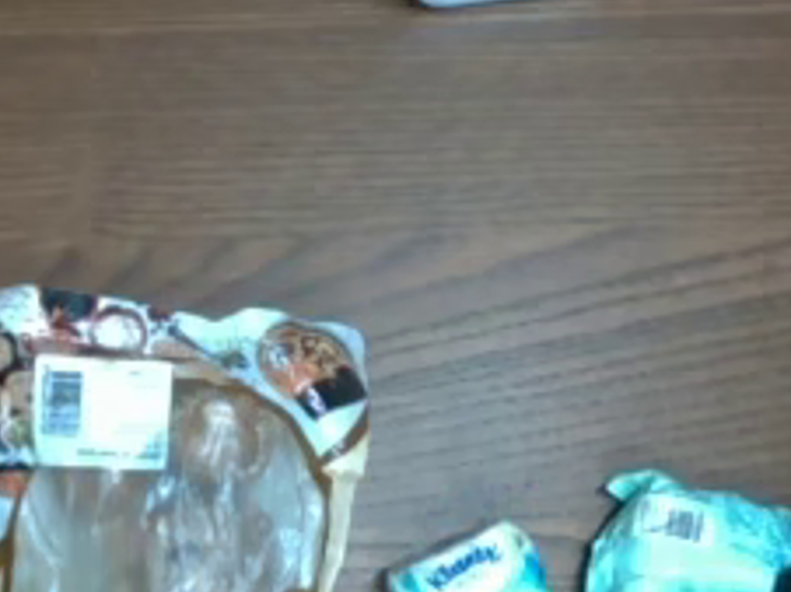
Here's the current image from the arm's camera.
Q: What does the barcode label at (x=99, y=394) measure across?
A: Approx. 4.9 cm.
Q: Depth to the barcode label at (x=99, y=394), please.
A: Approx. 41.0 cm.
